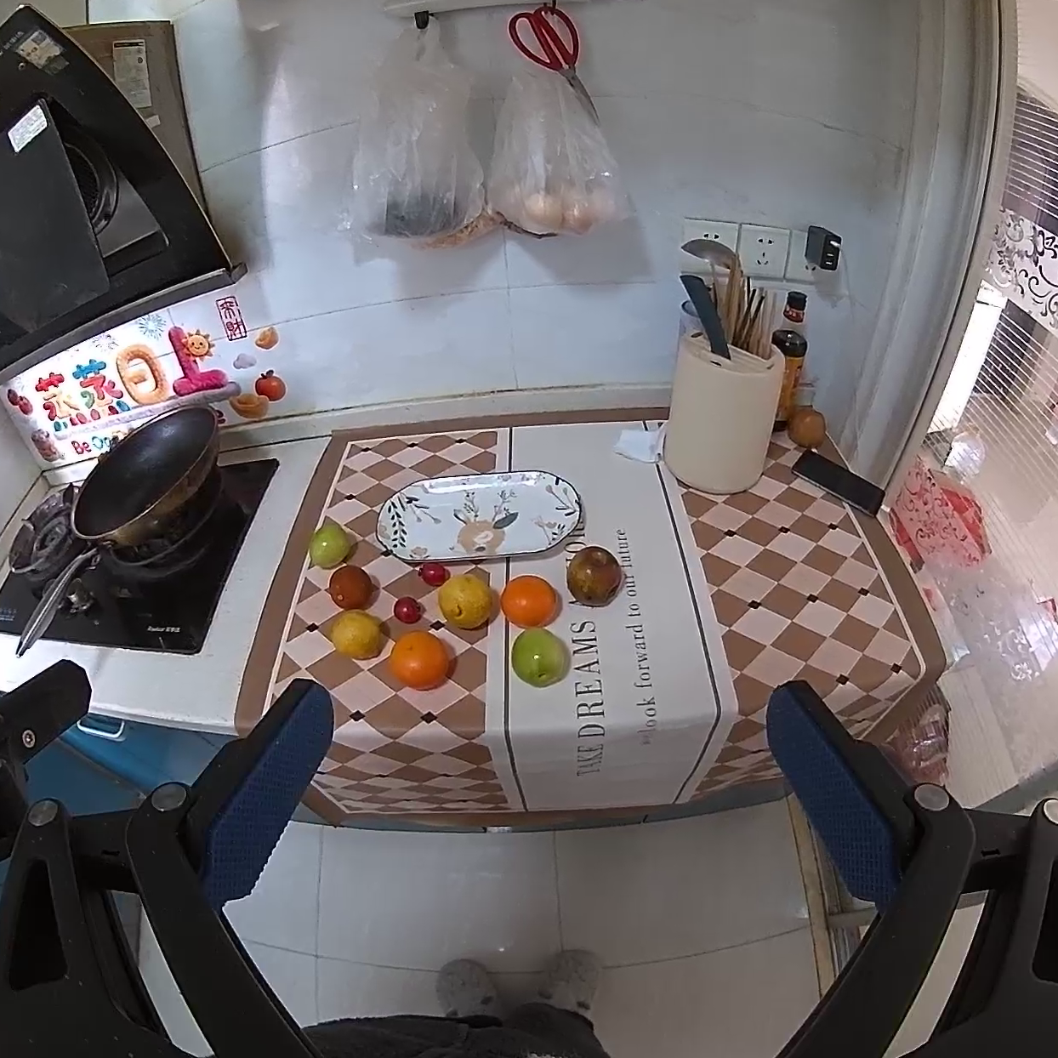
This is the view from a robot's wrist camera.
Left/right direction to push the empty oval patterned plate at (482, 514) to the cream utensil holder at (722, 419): right.
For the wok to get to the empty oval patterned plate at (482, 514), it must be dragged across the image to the right.
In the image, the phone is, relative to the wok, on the right.
